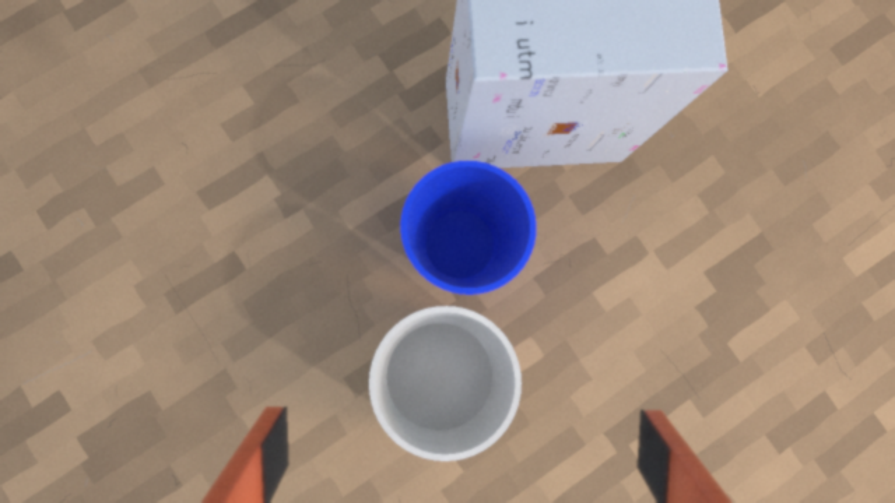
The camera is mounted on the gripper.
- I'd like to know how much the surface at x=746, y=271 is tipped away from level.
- roughly 0 deg
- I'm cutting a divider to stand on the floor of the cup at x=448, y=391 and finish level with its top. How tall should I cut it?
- roughly 2 inches
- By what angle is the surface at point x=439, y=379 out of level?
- roughly 0 deg
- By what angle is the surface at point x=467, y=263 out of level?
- roughly 0 deg
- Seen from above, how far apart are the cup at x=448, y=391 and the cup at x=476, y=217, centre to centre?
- roughly 2 inches
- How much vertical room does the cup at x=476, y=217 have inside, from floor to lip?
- roughly 2 inches
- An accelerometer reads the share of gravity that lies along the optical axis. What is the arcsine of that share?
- roughly 82 deg
